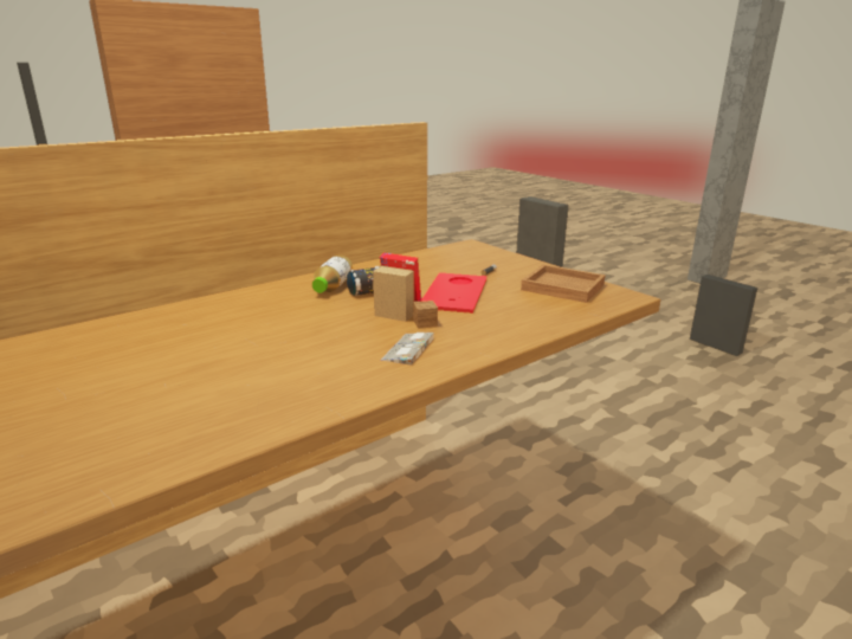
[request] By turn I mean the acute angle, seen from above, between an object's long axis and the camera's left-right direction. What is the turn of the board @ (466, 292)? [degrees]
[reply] 77
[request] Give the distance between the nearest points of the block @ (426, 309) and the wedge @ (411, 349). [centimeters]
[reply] 3
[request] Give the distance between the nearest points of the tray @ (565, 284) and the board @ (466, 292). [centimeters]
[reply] 8
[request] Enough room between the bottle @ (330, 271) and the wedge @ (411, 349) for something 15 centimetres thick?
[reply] yes
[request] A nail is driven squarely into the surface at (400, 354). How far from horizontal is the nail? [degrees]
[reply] 78
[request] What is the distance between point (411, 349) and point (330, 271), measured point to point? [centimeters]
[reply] 33
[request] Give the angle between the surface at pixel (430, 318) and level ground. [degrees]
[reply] 90
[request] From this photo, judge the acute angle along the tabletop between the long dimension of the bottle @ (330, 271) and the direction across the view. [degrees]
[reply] 76
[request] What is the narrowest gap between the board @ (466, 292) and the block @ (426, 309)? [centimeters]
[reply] 4
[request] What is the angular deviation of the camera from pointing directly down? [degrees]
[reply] 67
